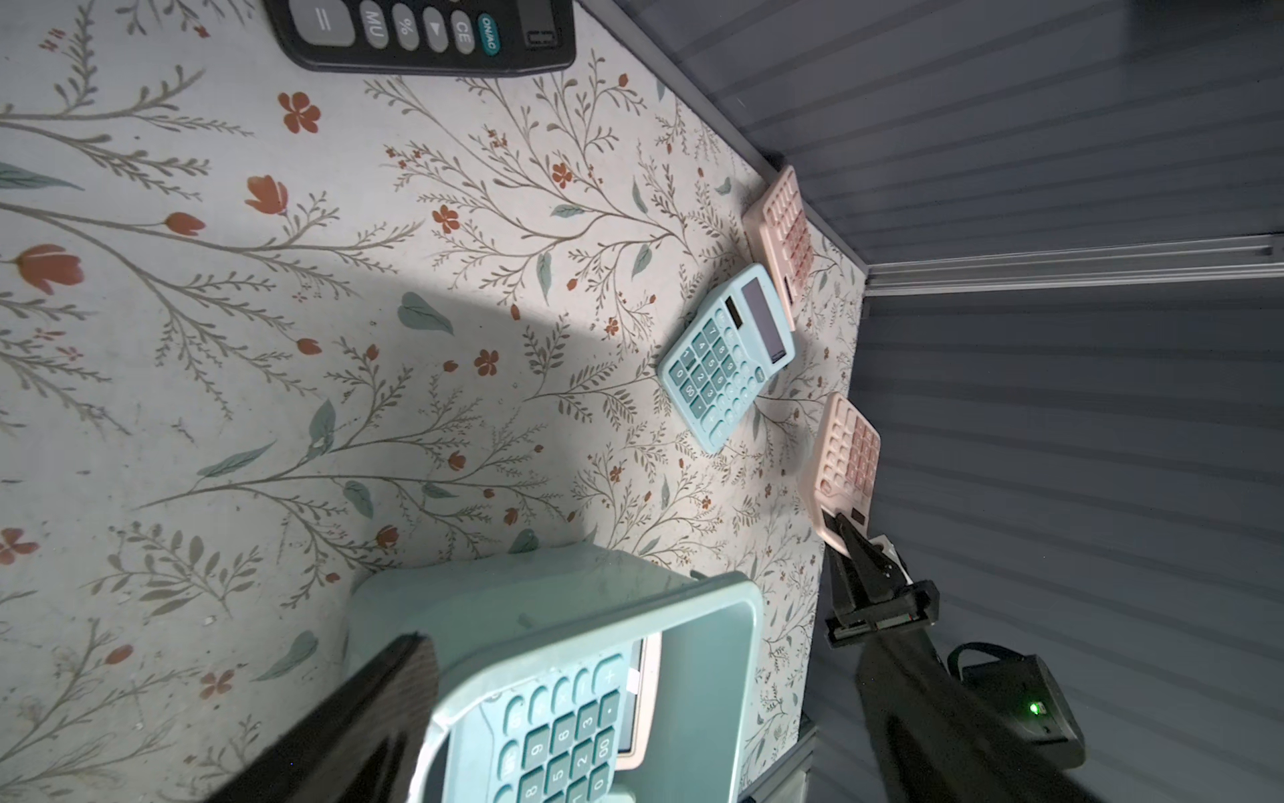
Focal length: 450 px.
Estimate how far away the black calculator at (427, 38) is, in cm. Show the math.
Real size ≈ 14.2 cm
Endpoints: (277, 38), (574, 38)
Size in the image = 574 − 277 = 297 px
Distance from the camera = focal length × real size ÷ size in the image = 450 × 14.2 ÷ 297 = 21.5 cm
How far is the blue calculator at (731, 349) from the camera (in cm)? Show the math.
Real size ≈ 15.0 cm
Endpoints: (681, 413), (776, 293)
Size in the image = √((776 − 681)² + (413 − 293)²) = 153 px
Distance from the camera = focal length × real size ÷ size in the image = 450 × 15.0 ÷ 153 = 44.1 cm
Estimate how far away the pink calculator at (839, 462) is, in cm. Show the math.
Real size ≈ 13.5 cm
Endpoints: (828, 544), (848, 401)
Size in the image = √((848 − 828)² + (544 − 401)²) = 144 px
Distance from the camera = focal length × real size ÷ size in the image = 450 × 13.5 ÷ 144 = 42.2 cm
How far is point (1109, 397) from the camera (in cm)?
57.3
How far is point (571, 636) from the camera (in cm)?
17.3
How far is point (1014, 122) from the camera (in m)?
0.396
